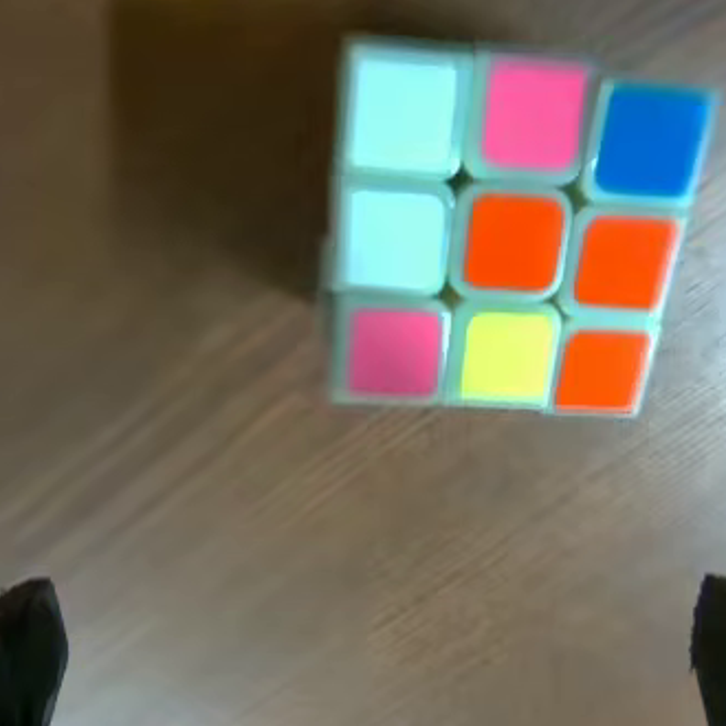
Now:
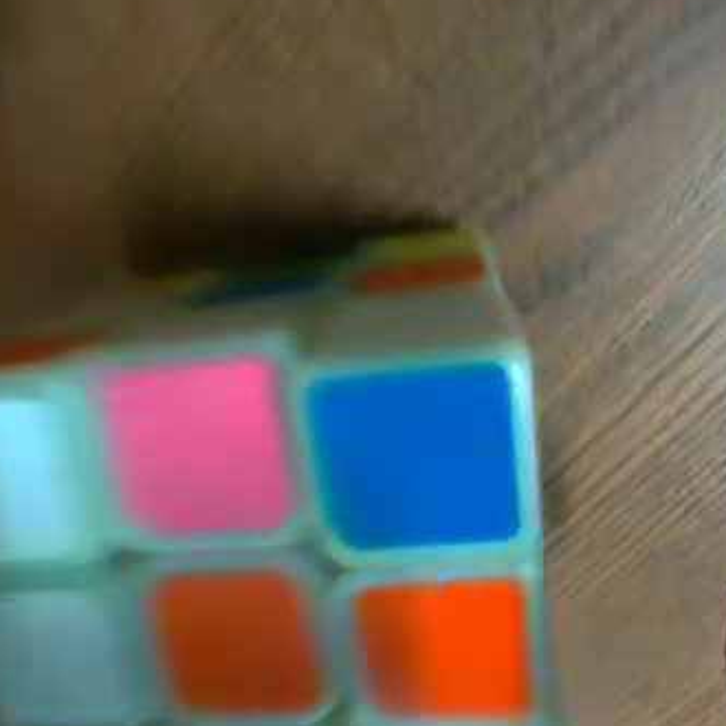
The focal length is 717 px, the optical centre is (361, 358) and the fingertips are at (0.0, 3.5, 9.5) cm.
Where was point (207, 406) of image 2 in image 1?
[548, 93]
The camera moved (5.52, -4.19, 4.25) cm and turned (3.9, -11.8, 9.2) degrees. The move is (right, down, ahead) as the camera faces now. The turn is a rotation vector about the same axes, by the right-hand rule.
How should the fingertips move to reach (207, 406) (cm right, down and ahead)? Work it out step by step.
Same point in image 1: (548, 93)
Lens distortion: small
Corrected for the turn = (548, 93) rotated by (-3.9, 11.8, -9.2) degrees = (665, 91)
Parallax in x = 665 - 207 = 458 px
Pixels from centre = 665 - 361 = 304 px
Depth = (focal length · move right - pixels from centre · move ahead) / parallax = (717 · 5.52 - 304 · 4.25) / 458 = (3957.84 - 1292) / 458 = 2665.84 / 458 = 5.8 cm
Right of the camera = (x - centre x) · depth / focal length = (207 - 361) · 5.8 / 717 = -1.2 cm
Down from the camera = (y - centre y) · depth / focal length = (406 - 358) · 5.8 / 717 = 0.4 cm
From the fingertips = (right, down, depth) - fingertips = (-1.2, 0.4, 5.8) - (0.0, 3.5, 9.5) = (-1.2, -3.1, -3.7) cm
Would the fingertips close on that exact spot? no
